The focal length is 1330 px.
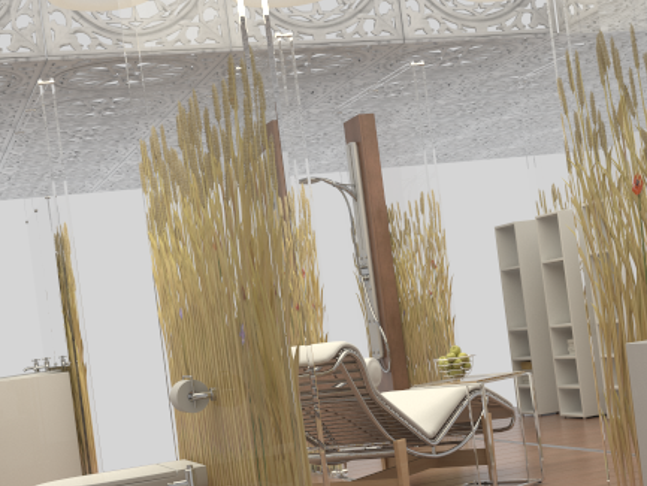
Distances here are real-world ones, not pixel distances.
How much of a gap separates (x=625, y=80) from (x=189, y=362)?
1.91 meters

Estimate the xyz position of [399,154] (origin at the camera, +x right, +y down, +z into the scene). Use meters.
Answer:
(0.55, -0.63, 9.53)

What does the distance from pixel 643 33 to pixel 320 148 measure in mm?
10477

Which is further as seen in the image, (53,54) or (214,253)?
(53,54)

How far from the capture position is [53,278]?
864 cm

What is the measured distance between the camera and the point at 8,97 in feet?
32.0

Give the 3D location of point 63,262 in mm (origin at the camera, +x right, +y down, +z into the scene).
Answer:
(-1591, 124, 8261)

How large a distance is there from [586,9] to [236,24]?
1.27 m

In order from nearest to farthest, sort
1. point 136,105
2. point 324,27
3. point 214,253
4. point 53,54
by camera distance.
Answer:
point 214,253
point 136,105
point 53,54
point 324,27

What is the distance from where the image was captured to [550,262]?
30.9 feet

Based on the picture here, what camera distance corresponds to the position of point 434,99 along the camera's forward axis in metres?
12.1

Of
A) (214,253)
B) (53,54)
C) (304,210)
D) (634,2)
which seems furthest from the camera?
(53,54)

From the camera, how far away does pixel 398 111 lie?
9.48m

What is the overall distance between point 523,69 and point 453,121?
103 inches

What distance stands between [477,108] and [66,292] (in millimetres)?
5857

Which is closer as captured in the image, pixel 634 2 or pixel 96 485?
pixel 634 2

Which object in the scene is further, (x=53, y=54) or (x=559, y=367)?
(x=559, y=367)

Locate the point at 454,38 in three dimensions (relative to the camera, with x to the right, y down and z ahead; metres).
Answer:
(0.95, -1.47, 9.56)

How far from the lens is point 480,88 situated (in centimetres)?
1180

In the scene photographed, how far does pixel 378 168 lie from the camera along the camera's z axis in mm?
9882

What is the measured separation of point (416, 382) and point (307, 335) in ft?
19.7

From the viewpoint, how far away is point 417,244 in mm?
9374

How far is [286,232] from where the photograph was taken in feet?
12.5
